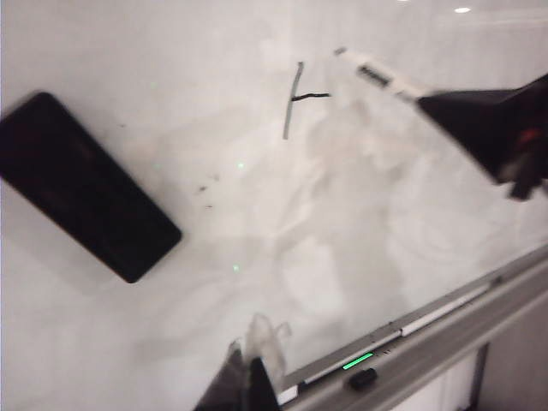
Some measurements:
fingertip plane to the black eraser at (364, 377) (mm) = 247
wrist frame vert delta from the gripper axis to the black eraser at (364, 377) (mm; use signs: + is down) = 326
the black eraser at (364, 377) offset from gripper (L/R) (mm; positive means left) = -106
